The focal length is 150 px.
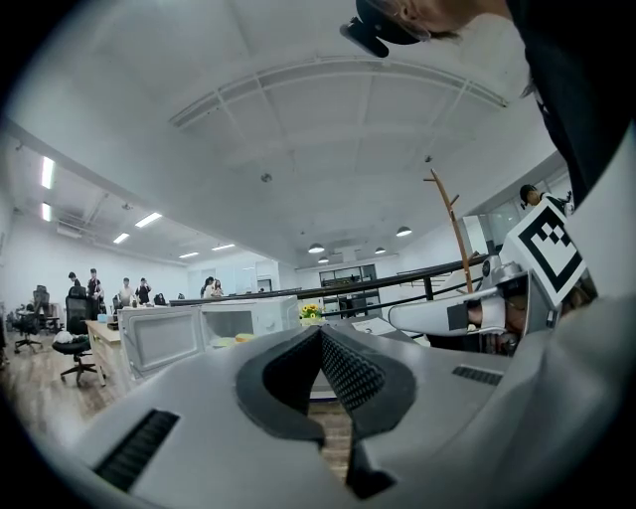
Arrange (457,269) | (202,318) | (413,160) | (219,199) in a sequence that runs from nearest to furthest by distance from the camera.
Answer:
(202,318) < (457,269) < (219,199) < (413,160)

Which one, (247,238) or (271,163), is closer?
(271,163)

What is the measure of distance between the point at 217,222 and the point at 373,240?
576.6 centimetres

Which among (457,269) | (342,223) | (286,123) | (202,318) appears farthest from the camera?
(342,223)

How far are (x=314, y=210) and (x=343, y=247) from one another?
287.5 cm

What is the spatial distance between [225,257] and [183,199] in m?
4.260

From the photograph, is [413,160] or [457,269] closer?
[457,269]

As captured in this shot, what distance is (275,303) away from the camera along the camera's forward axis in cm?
52.5

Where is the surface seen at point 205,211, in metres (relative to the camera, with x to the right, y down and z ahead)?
(-1.851, -0.712, 2.100)

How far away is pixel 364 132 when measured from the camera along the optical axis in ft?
7.441

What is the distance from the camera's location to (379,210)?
4565mm

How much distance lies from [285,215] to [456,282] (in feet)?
15.014

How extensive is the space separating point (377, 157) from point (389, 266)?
4906mm

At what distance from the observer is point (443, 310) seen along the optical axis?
0.091 metres

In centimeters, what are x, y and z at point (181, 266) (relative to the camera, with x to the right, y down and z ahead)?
(-534.5, 50.1, 472.0)

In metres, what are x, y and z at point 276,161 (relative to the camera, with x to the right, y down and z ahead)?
(-0.804, -1.843, 2.656)

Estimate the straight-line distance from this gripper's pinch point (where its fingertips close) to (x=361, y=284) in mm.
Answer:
1220

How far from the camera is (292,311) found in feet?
2.199

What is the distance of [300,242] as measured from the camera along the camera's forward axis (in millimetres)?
5832

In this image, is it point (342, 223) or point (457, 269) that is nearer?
point (457, 269)

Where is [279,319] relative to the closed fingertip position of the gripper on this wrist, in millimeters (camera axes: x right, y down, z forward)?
(-144, 185, 402)

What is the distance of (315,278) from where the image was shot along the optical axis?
676.0 centimetres

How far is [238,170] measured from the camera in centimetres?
264.2

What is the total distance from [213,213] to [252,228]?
4.042 ft

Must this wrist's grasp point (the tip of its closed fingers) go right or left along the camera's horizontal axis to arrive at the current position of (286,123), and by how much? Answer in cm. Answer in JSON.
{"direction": "left", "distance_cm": 51.3}

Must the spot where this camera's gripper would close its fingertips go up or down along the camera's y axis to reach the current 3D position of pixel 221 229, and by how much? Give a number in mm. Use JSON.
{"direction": "up", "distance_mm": 520}

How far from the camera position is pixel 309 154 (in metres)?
2.653
